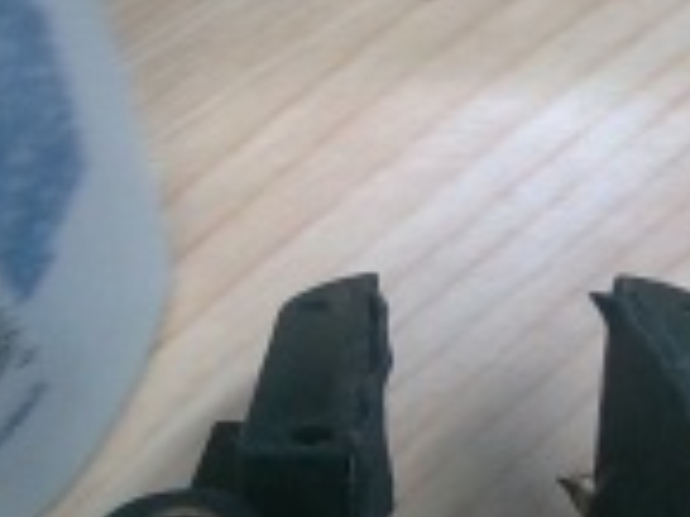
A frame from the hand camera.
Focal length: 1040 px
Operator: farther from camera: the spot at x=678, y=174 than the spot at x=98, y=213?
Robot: Yes.
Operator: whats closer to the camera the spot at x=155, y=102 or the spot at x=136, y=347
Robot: The spot at x=136, y=347.
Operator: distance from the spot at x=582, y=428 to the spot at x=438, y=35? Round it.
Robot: ~0.06 m.
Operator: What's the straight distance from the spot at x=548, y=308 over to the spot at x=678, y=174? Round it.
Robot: ~0.03 m.
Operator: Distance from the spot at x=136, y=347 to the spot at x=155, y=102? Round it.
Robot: ~0.04 m.
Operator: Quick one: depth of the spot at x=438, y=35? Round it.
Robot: ~0.15 m.
